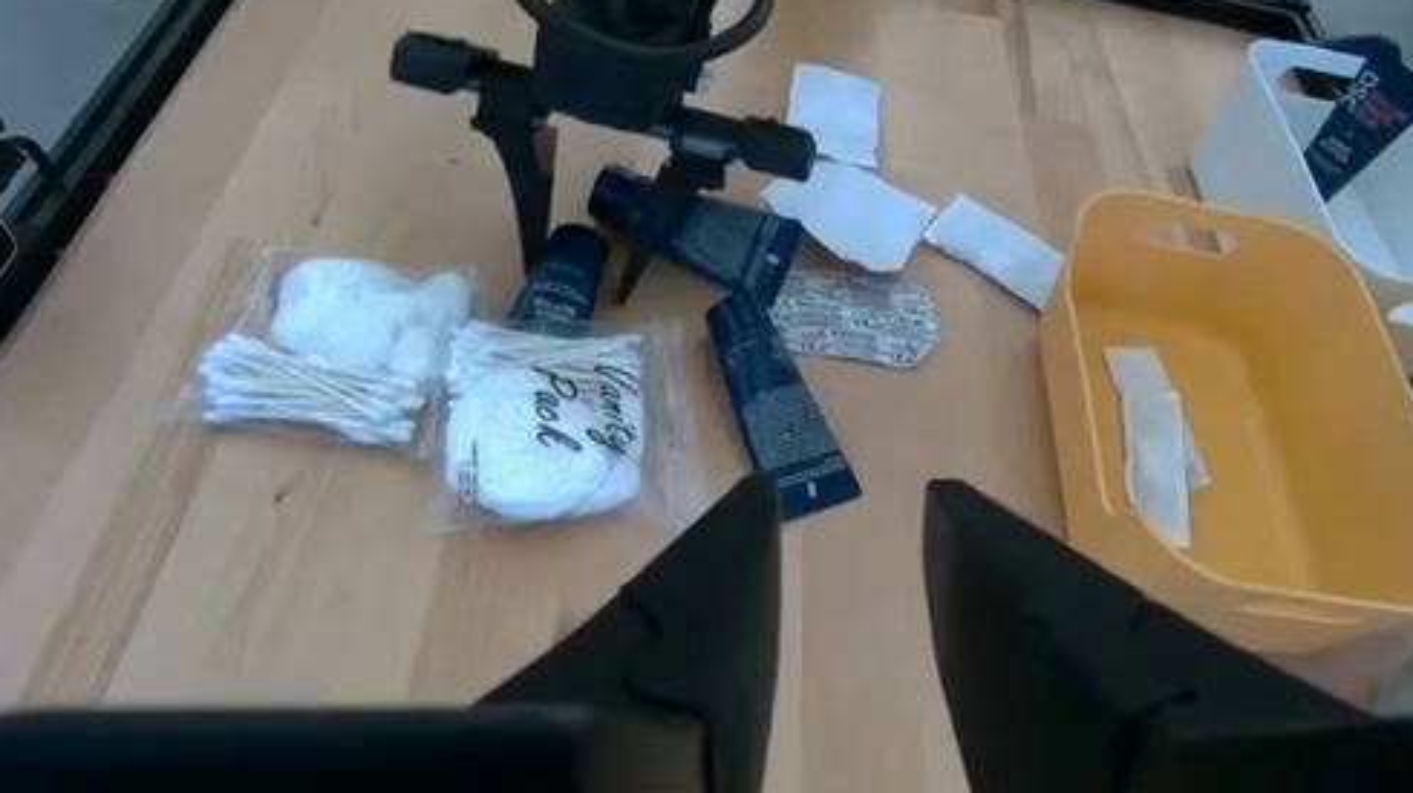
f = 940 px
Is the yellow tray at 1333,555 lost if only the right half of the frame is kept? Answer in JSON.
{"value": "no"}
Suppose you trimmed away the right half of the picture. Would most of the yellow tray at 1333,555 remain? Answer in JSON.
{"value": "no"}
